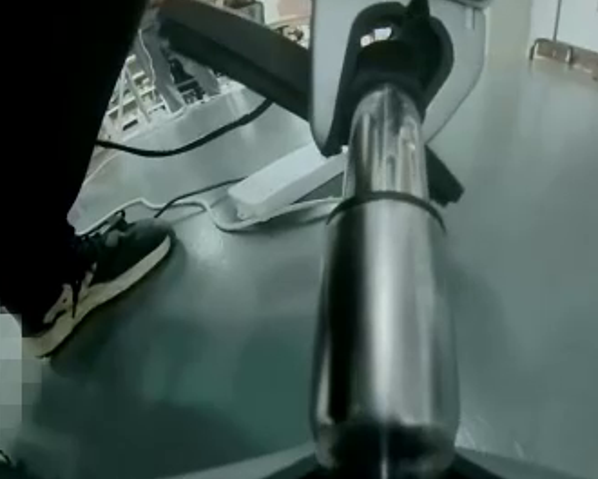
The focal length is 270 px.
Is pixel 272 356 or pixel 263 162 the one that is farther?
pixel 263 162

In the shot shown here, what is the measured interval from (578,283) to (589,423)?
0.485 feet

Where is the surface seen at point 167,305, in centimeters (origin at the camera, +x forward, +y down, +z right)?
(36.1, 7.9, -17.6)

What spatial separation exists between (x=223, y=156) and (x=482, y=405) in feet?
2.36

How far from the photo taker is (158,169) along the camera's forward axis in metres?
0.85

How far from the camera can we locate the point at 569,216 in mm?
250

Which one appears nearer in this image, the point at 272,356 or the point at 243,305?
the point at 272,356

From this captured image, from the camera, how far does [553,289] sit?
190 mm

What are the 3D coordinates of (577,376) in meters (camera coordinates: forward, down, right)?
(0.126, 0.101, 0.218)

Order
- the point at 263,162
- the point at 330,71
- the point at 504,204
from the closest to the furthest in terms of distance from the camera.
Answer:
the point at 330,71, the point at 504,204, the point at 263,162

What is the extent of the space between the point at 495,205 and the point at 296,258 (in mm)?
268

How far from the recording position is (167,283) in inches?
15.63

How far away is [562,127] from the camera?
444mm

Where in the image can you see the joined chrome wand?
[383, 296]

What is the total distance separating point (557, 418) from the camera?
11.3 centimetres

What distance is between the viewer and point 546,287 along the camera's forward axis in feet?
0.64

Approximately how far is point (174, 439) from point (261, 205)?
0.987ft

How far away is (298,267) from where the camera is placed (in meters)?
0.33
